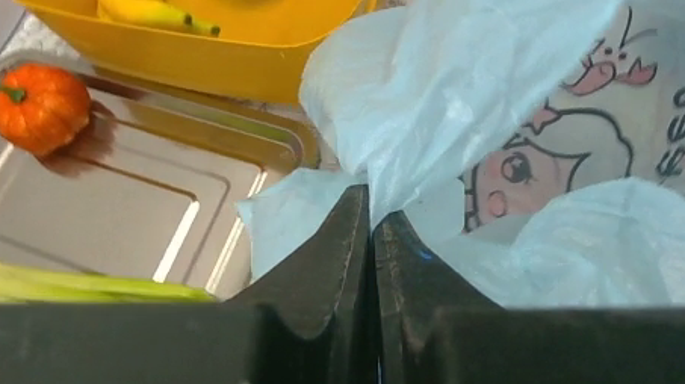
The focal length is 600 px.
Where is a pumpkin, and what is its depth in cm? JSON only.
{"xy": [41, 105], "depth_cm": 49.6}
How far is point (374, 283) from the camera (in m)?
0.094
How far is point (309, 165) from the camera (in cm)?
49.7
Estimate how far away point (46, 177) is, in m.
0.521
